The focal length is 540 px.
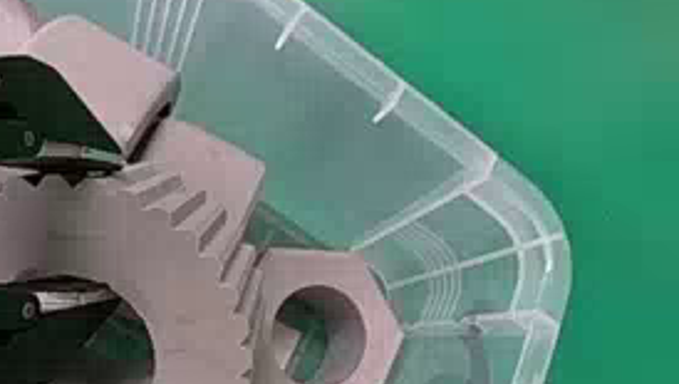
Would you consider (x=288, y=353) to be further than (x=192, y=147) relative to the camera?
Yes

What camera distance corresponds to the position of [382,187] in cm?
25.8

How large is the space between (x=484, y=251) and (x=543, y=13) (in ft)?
1.142

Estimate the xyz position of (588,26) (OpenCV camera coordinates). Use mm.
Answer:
(242, -161, 529)

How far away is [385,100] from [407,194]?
0.184 feet

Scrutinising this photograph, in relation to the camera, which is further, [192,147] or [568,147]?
[568,147]

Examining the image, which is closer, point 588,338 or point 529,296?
point 529,296

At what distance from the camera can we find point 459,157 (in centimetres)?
22.0

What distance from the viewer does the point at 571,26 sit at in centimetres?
51.8

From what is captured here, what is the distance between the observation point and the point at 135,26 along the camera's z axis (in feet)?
0.806

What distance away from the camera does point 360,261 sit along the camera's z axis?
0.280 m

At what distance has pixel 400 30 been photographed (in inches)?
17.10

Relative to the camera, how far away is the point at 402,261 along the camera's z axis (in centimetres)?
29.8

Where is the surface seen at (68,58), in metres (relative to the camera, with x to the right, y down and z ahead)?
(-0.105, -0.052, 0.208)

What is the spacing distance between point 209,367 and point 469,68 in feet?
1.194

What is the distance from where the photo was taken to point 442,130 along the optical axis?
217 mm

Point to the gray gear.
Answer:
(192,357)

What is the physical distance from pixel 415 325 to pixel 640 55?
0.428 m
